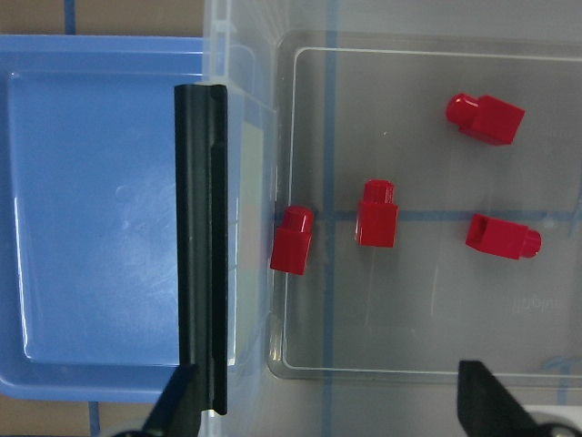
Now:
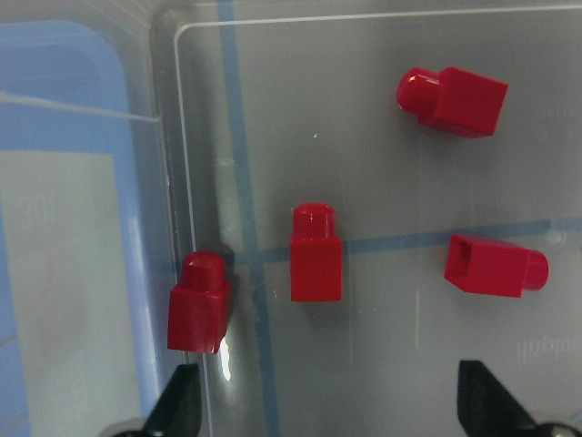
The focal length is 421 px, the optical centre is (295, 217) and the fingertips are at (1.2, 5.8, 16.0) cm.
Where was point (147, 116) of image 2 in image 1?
[271, 108]
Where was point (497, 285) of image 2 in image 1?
[502, 249]
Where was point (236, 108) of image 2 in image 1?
[331, 109]
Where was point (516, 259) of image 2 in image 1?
[517, 233]
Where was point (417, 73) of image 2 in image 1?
[462, 97]
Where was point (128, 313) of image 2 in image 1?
[253, 240]
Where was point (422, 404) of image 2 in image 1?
[439, 335]
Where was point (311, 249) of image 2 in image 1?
[376, 210]
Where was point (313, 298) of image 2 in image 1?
[374, 244]
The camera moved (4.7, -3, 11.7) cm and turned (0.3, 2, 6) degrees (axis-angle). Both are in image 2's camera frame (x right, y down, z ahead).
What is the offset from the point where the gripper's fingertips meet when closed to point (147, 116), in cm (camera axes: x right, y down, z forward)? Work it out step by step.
Match in image 1: (271, 108)
Lens distortion: small
Without the rotation = (271, 108) rotated by (-0.3, -2, -6) degrees = (245, 114)
Parallax in x = 245 − 147 = 98 px
Pixels from centre = 245 − 295 = -50 px
Depth = (focal length × move right − pixels from centre × move ahead) / parallax = (421 × 4.7 − (-50) × 11.7) / 98 = (1978.7 − (-585)) / 98 = 2563.7 / 98 = 26.2 cm
Right of the camera = (x − centre x) × depth / focal length = (147 − 295) × 26.2 / 421 = -9.2 cm
Down from the camera = (y − centre y) × depth / focal length = (116 − 217) × 26.2 / 421 = -6.3 cm
Offset = (right, down, depth) − fingertips = (-9.2, -6.3, 26.2) − (1.2, 5.8, 16.0) = (-10.4, -12.1, 10.2) cm
Between the fingers? no
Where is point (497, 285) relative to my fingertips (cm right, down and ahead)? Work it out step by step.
Match in image 1: (502, 249)
Lens distortion: small
Without the rotation = (502, 249) rotated by (-0.3, -2, -6) degrees = (486, 230)
Parallax in y = 230 − 285 = -55 px
Pixels from centre = 230 − 217 = 13 px
Depth = (focal length × move down − pixels from centre × move ahead) / parallax = (421 × (-3) − 13 × 11.7) / (-55) = (-1263 − 152.1) / (-55) = -1415.1 / (-55) = 25.7 cm
Right of the camera = (x − centre x) × depth / focal length = (497 − 295) × 25.7 / 421 = 12.3 cm
Down from the camera = (y − centre y) × depth / focal length = (285 − 217) × 25.7 / 421 = 4.2 cm
Offset = (right, down, depth) − fingertips = (12.3, 4.2, 25.7) − (1.2, 5.8, 16.0) = (11.1, -1.6, 9.7) cm
Between the fingers? no
